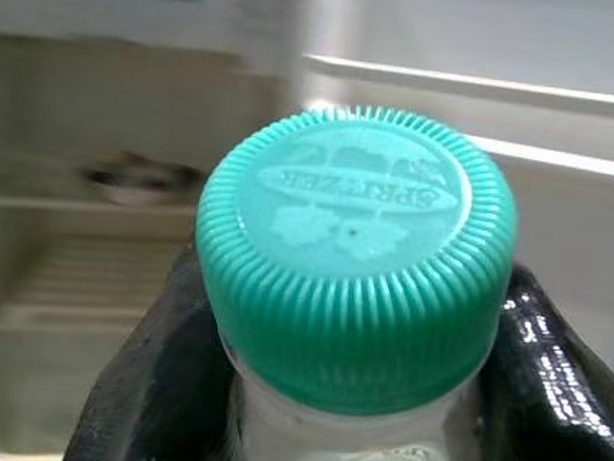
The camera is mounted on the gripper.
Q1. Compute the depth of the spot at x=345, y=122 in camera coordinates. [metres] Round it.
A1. 0.07 metres.

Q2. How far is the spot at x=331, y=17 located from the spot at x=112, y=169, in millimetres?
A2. 443 millimetres.

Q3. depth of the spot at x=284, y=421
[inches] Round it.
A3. 3 inches.

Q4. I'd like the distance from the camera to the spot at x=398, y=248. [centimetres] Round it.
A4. 6 centimetres.

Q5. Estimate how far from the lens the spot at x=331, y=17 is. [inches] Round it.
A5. 19 inches.

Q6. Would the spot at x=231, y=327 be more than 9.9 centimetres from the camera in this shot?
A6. No.

